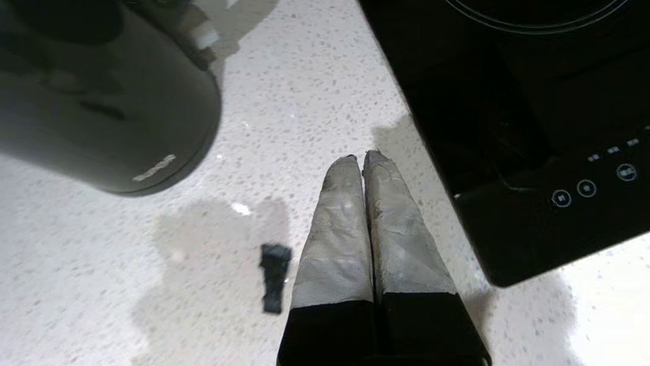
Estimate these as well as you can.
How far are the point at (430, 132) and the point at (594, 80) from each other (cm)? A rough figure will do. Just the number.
13
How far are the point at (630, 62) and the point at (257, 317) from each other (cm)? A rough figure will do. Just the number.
35
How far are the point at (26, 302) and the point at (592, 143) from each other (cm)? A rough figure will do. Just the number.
47
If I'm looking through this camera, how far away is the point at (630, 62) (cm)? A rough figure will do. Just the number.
31
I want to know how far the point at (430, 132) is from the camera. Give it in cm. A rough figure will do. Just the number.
31
